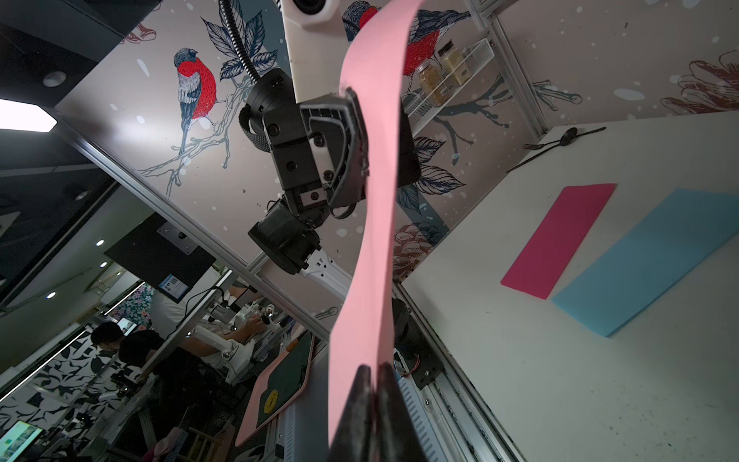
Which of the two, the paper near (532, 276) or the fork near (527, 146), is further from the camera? It's the fork.
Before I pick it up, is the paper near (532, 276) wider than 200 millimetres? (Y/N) N.
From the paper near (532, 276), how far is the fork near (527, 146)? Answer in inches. About 19.5 inches.
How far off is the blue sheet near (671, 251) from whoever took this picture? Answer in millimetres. 419 millimetres from the camera.
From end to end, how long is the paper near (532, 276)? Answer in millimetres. I'd say 295 millimetres.
